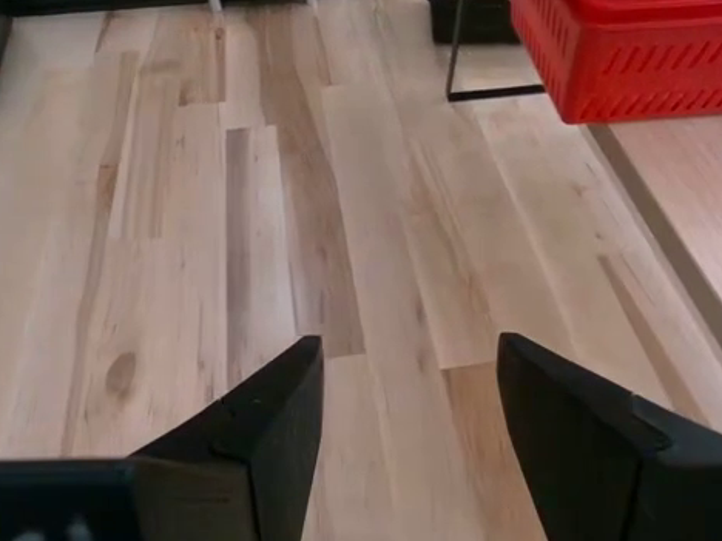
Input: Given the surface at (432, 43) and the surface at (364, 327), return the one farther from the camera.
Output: The surface at (432, 43)
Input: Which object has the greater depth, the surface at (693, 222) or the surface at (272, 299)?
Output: The surface at (272, 299)
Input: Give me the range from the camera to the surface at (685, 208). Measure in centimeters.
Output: Approx. 19.6 centimetres
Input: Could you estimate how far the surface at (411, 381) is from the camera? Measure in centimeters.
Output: Approx. 31.4 centimetres
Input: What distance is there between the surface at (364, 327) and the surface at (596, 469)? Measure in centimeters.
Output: Approx. 27.0 centimetres
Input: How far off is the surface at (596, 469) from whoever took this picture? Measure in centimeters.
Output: Approx. 6.8 centimetres
